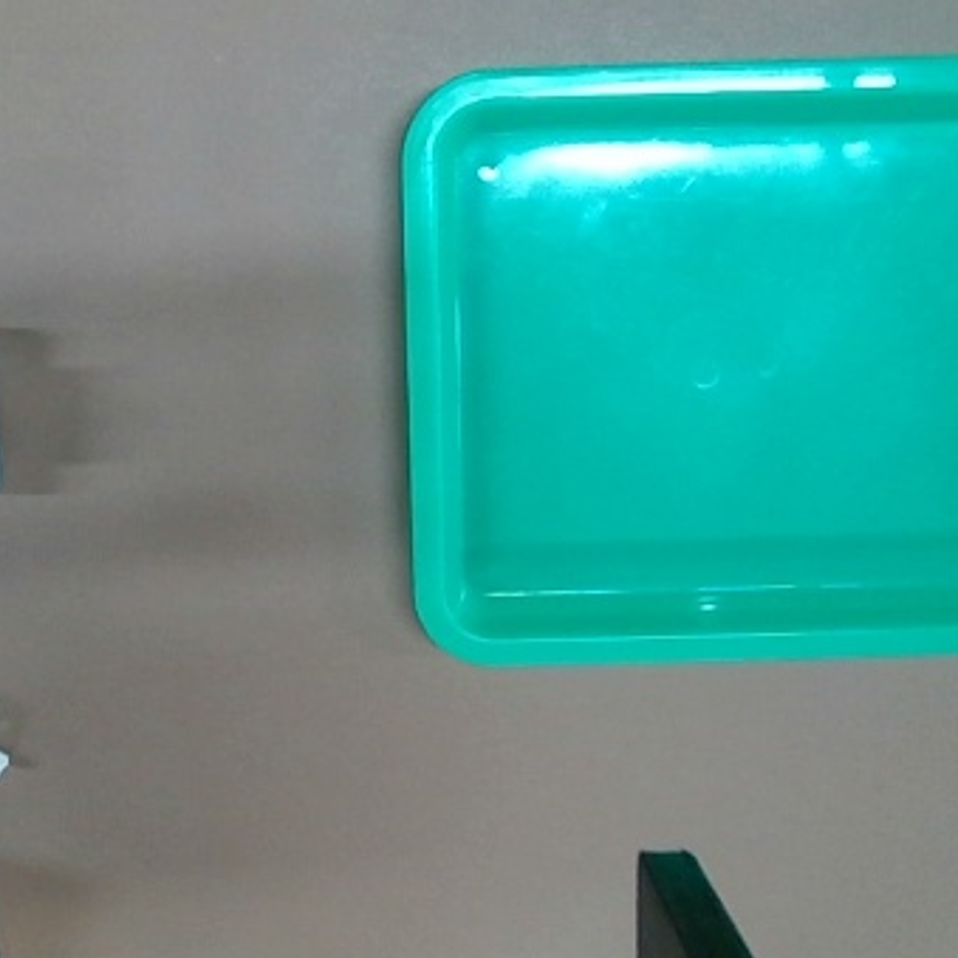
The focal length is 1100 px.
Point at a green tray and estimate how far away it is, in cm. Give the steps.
Position in the image: (453, 357)
Endpoints: (798, 60), (815, 656)
Span in pixels = √((815 − 798)² + (656 − 60)²) = 596 px
Real span ≈ 26.5 cm
Distance = focal length × real span ÷ span in pixels = 1100 × 26.5 ÷ 596 = 48.9 cm
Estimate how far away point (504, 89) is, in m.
0.45
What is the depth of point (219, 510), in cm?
52.4
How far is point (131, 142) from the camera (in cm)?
48.2
